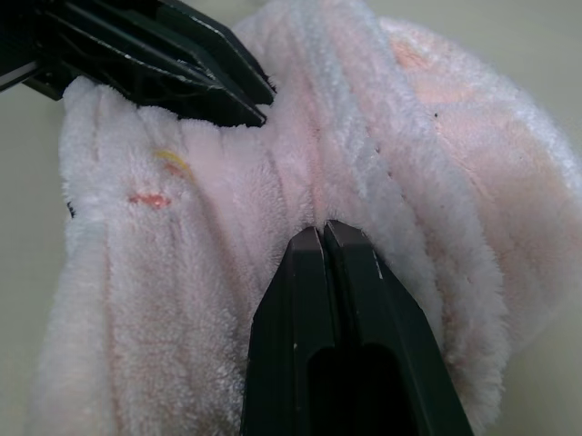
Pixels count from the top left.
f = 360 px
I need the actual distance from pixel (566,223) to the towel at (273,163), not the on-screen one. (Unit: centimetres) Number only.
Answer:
7.6
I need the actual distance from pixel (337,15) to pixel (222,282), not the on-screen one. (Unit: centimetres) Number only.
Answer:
9.5
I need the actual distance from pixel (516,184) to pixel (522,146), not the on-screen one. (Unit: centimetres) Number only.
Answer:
1.2
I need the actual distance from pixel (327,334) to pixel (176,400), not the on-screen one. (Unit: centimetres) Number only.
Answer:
2.8
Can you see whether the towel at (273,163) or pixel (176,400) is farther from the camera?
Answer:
towel at (273,163)
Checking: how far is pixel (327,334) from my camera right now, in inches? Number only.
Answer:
2.3
